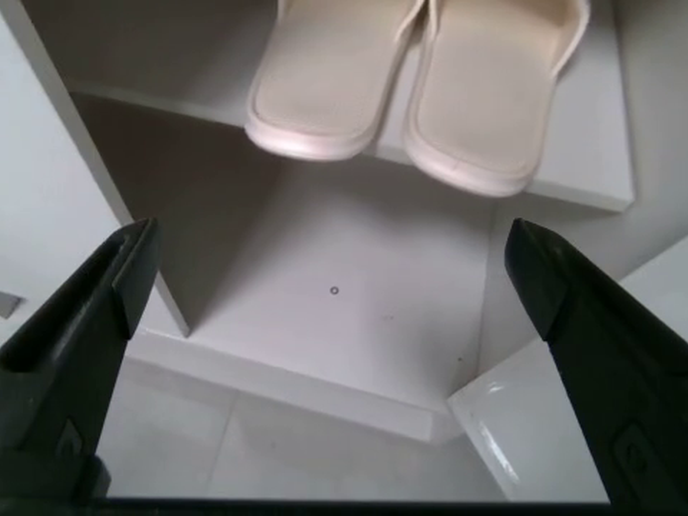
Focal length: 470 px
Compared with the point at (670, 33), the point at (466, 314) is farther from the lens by 21.0 centimeters.
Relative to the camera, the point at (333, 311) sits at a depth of 46.9 centimeters.
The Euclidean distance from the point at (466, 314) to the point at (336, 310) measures 12.9 centimeters.
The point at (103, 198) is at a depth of 22.7 centimeters.
